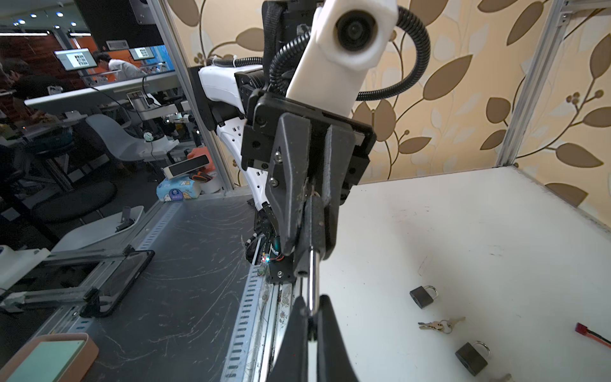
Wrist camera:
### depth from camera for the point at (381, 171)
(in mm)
Around 818 mm.

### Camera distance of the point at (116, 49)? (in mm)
Around 630 mm.

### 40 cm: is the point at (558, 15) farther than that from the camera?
Yes.

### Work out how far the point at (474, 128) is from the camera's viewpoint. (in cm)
Around 73.5 cm.

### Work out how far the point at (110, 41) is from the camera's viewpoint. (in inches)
Around 24.2 in.

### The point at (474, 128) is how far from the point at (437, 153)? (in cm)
Around 13.2 cm.

